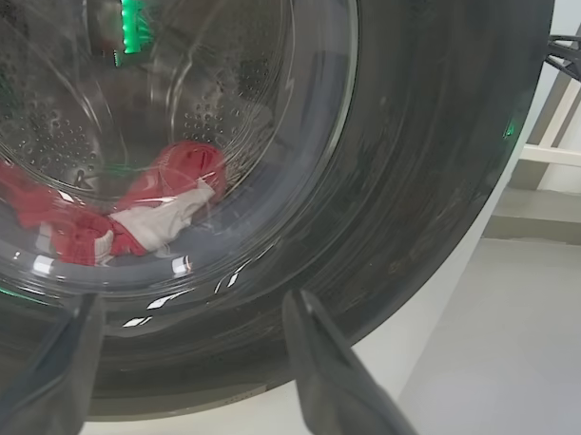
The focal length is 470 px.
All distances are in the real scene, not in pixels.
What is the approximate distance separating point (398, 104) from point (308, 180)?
79mm

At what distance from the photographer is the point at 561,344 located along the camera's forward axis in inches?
39.19

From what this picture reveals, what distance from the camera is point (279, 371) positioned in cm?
34.2

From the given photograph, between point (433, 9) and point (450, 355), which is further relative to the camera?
point (450, 355)

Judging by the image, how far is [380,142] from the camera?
0.982 ft

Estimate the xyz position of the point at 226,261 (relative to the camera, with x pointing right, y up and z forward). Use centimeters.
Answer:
(-4.8, -3.5, 35.2)

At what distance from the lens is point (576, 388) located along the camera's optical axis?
88.3cm

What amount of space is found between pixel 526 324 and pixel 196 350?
89.4 cm

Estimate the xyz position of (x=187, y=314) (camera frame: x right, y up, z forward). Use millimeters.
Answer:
(-75, -73, 335)

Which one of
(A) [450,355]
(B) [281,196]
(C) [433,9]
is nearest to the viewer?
(C) [433,9]

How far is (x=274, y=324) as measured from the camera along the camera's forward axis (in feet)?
1.103

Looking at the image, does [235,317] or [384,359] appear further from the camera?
[384,359]

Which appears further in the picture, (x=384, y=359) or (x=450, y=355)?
(x=450, y=355)

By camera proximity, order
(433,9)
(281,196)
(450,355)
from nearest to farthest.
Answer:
1. (433,9)
2. (281,196)
3. (450,355)

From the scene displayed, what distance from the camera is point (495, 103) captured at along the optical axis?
0.285 metres

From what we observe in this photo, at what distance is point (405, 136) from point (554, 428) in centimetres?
69.3

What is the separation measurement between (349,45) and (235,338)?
0.692 feet

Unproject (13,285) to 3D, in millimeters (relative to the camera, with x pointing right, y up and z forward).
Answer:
(-200, -50, 304)

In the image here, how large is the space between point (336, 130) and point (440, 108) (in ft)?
0.204

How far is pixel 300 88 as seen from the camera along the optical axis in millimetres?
326

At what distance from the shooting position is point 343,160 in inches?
12.28

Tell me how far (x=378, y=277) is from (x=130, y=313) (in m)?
0.179

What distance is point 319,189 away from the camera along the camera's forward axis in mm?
325
